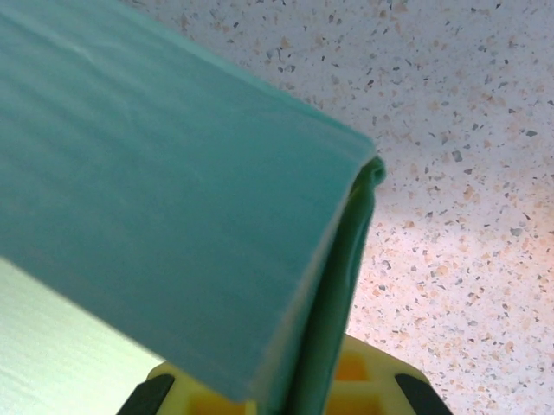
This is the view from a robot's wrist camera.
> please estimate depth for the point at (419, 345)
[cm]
15.0 cm.
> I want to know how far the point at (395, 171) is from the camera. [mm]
136 mm.
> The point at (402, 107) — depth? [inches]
5.2 in.
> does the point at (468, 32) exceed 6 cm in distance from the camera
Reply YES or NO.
YES.
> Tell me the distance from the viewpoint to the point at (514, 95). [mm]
127 mm.
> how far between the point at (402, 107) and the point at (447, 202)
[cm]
4.3 cm.
